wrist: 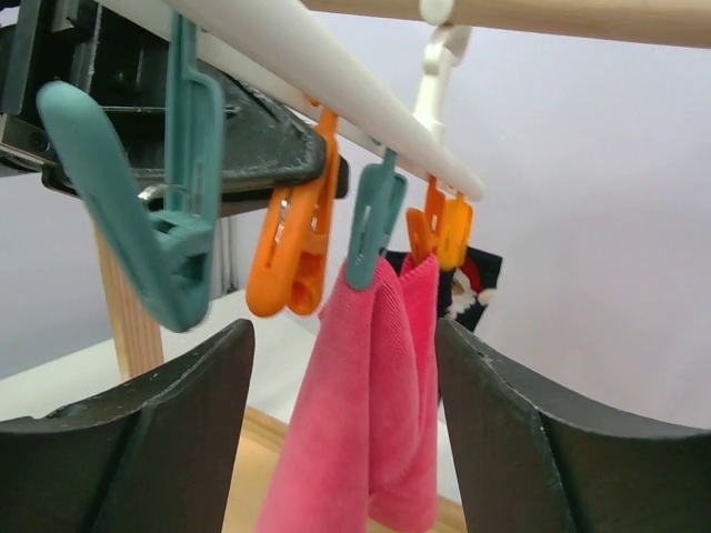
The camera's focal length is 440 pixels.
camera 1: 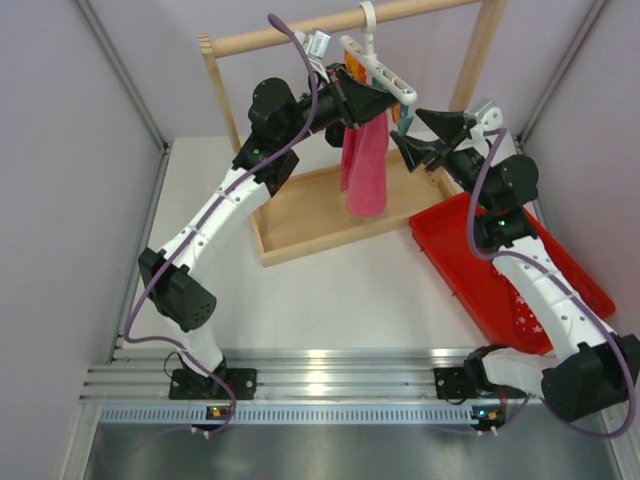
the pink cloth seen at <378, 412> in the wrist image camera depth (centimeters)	25.6
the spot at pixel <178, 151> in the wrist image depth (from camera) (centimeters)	10.2
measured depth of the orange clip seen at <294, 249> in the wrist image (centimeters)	13.3
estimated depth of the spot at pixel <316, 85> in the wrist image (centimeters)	10.8
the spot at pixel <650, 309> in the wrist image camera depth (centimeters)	46.0
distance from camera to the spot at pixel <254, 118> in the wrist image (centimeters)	13.4
